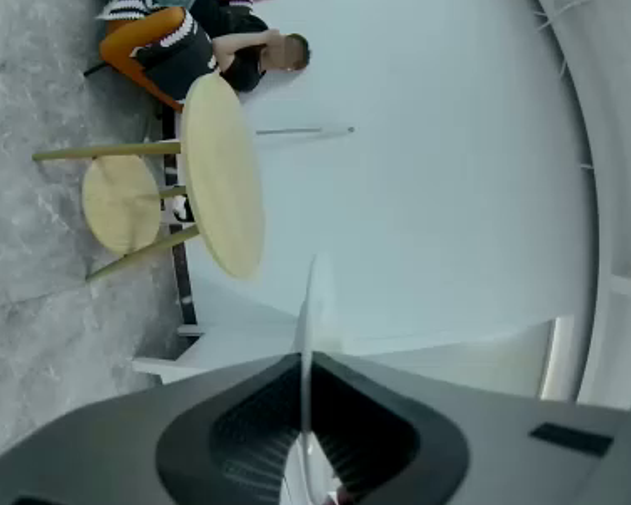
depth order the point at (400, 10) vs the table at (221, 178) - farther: the point at (400, 10)
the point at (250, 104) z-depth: 120.6 cm
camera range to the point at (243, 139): 75.7 cm
